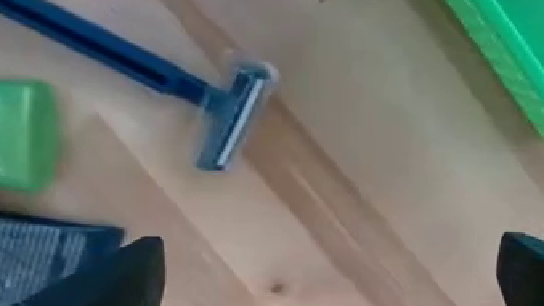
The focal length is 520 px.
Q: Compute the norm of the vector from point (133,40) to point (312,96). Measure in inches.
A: 2.6
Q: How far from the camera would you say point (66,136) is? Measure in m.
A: 0.195
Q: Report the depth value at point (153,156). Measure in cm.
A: 19.5
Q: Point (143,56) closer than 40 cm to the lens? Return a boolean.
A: True
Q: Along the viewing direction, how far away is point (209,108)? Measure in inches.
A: 7.5
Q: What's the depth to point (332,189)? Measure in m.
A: 0.196
